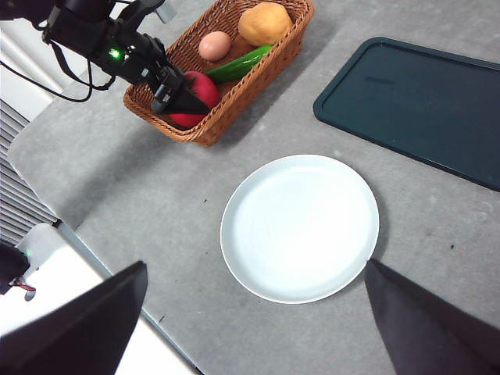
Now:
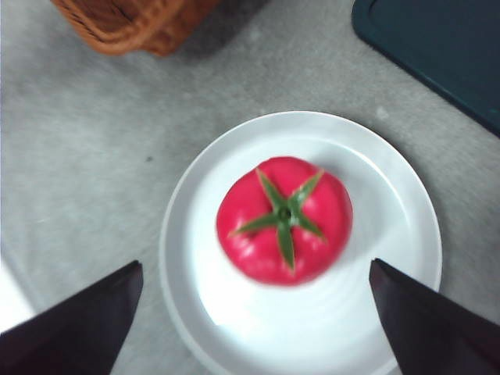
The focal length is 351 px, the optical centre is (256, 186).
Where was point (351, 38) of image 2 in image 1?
[315, 121]
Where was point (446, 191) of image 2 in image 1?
[378, 184]
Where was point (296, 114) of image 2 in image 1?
[290, 158]
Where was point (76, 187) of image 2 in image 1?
[158, 225]
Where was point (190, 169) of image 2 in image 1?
[233, 197]
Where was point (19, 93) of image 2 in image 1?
[115, 180]
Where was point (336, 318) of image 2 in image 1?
[330, 261]
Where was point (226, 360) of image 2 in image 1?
[267, 298]
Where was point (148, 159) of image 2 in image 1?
[204, 201]
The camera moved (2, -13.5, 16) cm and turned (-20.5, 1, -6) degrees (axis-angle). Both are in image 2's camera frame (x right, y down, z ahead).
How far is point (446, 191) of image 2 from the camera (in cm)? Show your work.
Match in image 1: (378, 184)
Lens distortion: small
Corrected for the turn = (378, 184) rotated by (20.5, -1, 6) degrees = (385, 67)
Parallax in y = 67 - 191 = -124 px
Pixels from centre = 67 - 186 = -119 px
Depth = (focal length · move down - pixels from centre · move ahead) / parallax = (351 · (-13.5) - (-119) · 16) / (-124) = (-4738.5 - (-1904)) / (-124) = -2834.5 / (-124) = 22.9 cm
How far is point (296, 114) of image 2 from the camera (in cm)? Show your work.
Match in image 1: (290, 158)
Lens distortion: small
Corrected for the turn = (290, 158) rotated by (20.5, -1, 6) degrees = (297, 26)
Parallax in y = 26 - 114 = -88 px
Pixels from centre = 26 - 186 = -160 px
Depth = (focal length · move down - pixels from centre · move ahead) / parallax = (351 · (-13.5) - (-160) · 16) / (-88) = (-4738.5 - (-2560)) / (-88) = -2178.5 / (-88) = 24.8 cm
